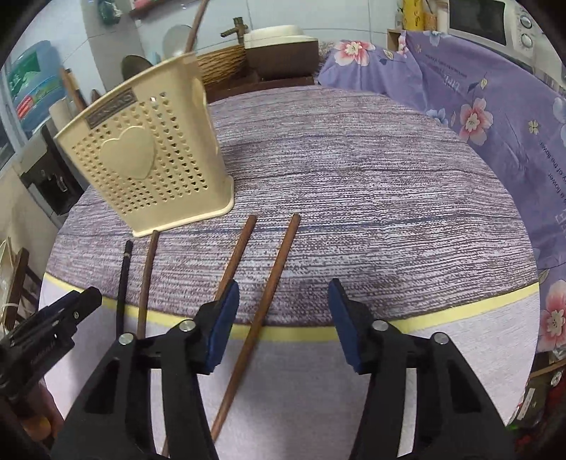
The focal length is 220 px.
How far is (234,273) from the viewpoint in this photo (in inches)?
6.67

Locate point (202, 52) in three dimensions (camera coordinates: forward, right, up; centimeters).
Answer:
(76.5, -40.7, 87.9)

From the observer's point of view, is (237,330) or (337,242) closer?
(237,330)

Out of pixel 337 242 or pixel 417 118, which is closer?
pixel 337 242

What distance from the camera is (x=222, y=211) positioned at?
0.21 m

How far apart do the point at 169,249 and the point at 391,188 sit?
0.23 metres

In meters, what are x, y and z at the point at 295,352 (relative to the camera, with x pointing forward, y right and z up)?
(0.127, 0.008, -0.082)

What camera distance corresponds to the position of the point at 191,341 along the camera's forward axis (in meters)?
0.07

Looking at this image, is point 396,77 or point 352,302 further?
point 396,77

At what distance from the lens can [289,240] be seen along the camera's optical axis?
0.18 meters

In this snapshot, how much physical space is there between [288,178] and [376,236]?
0.369ft

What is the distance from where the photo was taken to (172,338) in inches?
2.66

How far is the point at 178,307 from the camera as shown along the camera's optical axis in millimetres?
156

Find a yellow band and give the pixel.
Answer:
[442, 318]

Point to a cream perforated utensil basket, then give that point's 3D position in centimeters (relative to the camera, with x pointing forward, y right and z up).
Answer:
(156, 166), at (15.8, -10.9, 5.3)

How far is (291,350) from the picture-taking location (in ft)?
0.42

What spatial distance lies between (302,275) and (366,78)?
656 mm

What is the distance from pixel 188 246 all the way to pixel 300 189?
0.414 ft

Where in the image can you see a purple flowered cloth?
[495, 117]

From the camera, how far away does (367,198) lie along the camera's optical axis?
199 mm
